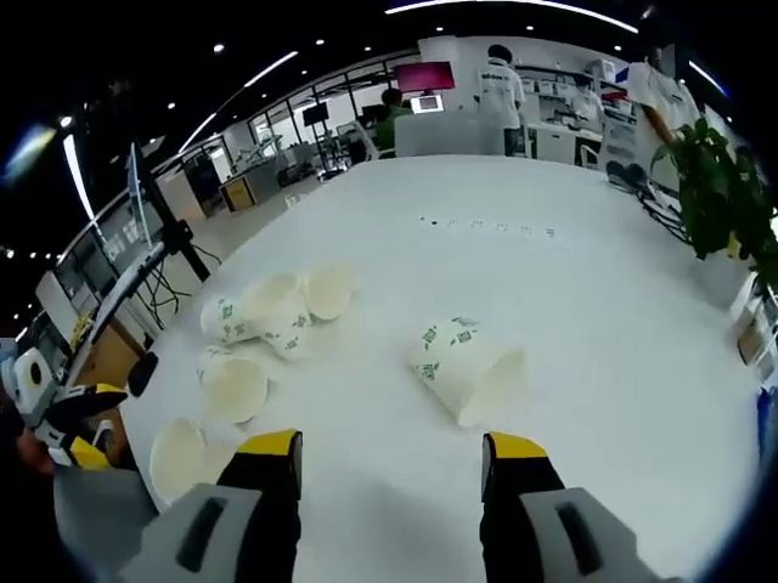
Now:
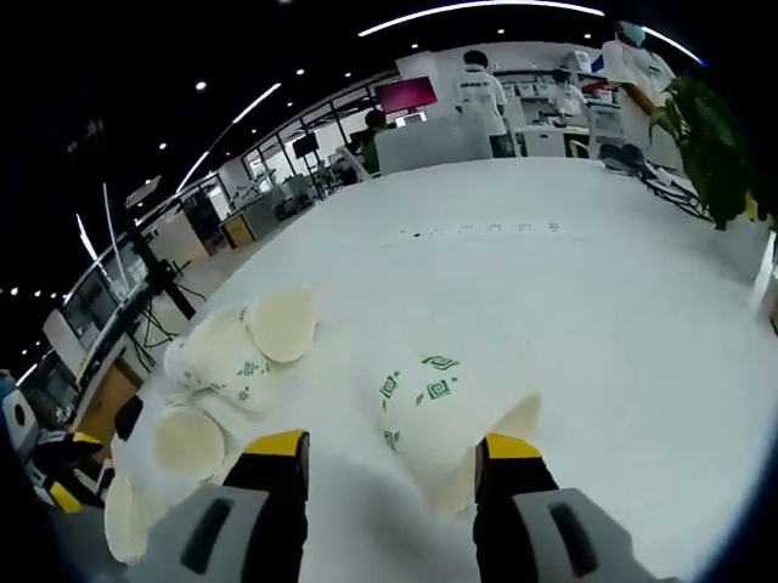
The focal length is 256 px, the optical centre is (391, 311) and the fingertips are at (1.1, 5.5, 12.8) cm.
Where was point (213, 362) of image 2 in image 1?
[273, 313]
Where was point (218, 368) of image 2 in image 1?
[277, 319]
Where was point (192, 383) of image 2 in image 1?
[230, 336]
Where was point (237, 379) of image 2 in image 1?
[291, 330]
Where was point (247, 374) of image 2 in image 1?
[299, 326]
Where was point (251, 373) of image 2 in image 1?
[301, 325]
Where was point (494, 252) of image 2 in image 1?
[501, 247]
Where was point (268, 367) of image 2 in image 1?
[312, 322]
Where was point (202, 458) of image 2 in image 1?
[246, 401]
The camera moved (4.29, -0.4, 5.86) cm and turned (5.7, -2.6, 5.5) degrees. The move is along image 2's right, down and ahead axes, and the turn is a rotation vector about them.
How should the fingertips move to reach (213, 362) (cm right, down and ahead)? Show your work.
Same point in image 1: (273, 313)
Lens distortion: too large to triangulate
Depth by eye ≈ 16.5 cm
Right of the camera ≈ -14.2 cm
Down from the camera ≈ 4.0 cm
From the fingertips = (right, down, depth) - fingertips = (-14.2, 4.0, 16.5) - (1.1, 5.5, 12.8) = (-15.3, -1.5, 3.7) cm
Between the fingers? no
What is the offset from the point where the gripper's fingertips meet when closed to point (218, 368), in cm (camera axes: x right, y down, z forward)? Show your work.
Same point in image 1: (277, 319)
Lens distortion: too large to triangulate
Depth by eye ≈ 16.6 cm
Right of the camera ≈ -13.7 cm
Down from the camera ≈ 4.5 cm
From the fingertips = (right, down, depth) - fingertips = (-13.7, 4.5, 16.6) - (1.1, 5.5, 12.8) = (-14.8, -1.0, 3.8) cm
Between the fingers? no
